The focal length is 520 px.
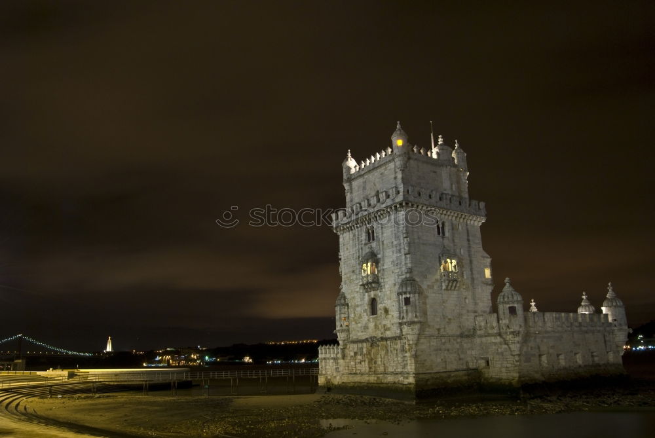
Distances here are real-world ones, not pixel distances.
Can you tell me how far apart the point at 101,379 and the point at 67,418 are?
2425 centimetres

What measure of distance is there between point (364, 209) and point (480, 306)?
11.7 metres

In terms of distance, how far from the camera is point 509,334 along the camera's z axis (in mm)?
36688

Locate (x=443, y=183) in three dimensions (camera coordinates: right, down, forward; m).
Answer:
(9.36, -2.85, 41.75)

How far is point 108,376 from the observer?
172 feet

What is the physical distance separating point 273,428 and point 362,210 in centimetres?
1931

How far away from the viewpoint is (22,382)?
45.6m

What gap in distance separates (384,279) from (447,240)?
5.80 metres

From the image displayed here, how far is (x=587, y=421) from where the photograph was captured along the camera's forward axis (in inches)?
1098

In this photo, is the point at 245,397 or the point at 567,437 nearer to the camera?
the point at 567,437

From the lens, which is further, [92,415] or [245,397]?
[245,397]

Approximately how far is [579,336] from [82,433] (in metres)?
36.3

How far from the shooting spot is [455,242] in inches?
1588

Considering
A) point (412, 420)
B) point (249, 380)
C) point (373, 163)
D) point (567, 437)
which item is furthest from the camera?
point (249, 380)

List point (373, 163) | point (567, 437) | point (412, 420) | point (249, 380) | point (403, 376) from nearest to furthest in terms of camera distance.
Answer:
point (567, 437), point (412, 420), point (403, 376), point (373, 163), point (249, 380)

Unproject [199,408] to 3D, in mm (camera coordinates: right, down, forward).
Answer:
(-8935, 13208, 36188)

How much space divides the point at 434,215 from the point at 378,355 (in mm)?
11342

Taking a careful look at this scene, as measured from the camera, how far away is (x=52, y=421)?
2720cm

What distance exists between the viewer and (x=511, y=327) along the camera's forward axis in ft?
120

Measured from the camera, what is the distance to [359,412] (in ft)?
107

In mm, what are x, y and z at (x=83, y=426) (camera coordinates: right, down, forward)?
(-12268, 10441, 26078)

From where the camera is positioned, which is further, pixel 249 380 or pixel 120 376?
pixel 249 380

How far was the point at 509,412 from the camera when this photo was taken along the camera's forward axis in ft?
102
